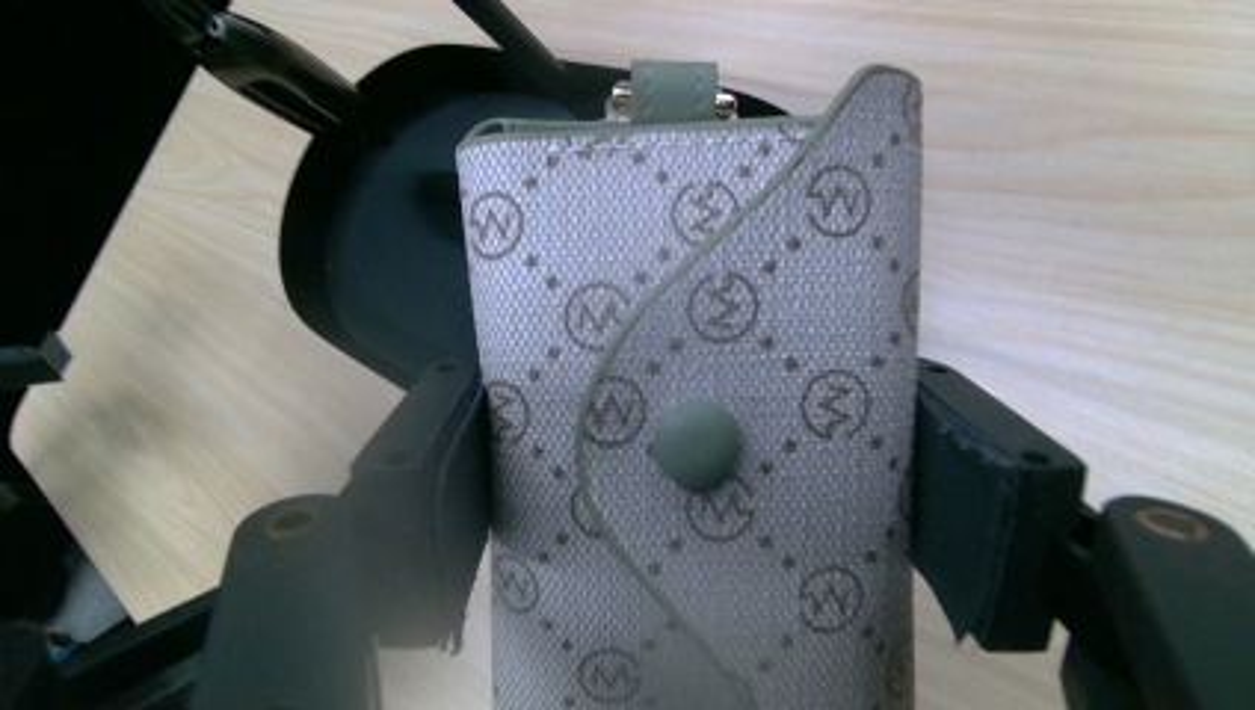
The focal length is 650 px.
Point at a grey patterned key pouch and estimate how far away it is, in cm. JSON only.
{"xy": [694, 247], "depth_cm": 7.5}
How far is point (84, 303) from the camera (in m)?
0.466
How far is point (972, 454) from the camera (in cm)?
7.1
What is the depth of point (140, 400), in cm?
40.2
